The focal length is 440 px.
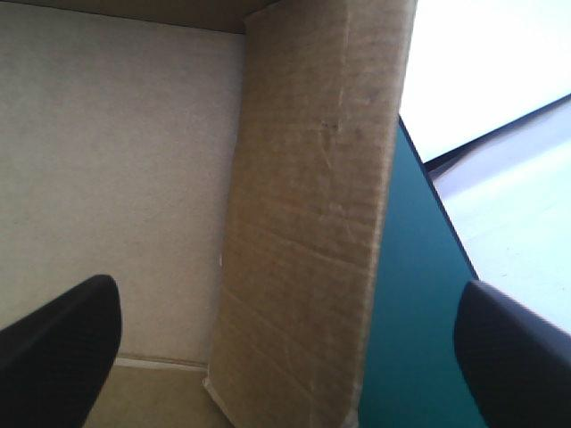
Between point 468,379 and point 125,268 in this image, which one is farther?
point 125,268

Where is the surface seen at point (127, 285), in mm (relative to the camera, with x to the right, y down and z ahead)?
(-83, 49, 233)

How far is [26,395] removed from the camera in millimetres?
81

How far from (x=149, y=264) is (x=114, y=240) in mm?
22

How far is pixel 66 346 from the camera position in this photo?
0.095 meters

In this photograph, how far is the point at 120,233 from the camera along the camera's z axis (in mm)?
233

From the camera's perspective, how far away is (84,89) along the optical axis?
23.0 centimetres

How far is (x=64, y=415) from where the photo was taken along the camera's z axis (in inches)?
3.74

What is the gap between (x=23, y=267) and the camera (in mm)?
232

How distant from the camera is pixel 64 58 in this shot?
229 millimetres

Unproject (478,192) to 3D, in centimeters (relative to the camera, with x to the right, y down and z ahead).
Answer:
(12.7, -0.1, 29.0)

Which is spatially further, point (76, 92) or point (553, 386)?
point (76, 92)

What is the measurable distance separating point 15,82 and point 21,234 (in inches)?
3.10

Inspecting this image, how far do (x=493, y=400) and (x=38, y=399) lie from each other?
9.8 centimetres

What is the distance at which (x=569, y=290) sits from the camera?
286mm

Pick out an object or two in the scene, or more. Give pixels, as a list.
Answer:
- tray wall (313, 204)

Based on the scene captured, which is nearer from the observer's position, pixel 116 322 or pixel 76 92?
pixel 116 322

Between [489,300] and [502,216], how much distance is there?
0.206m
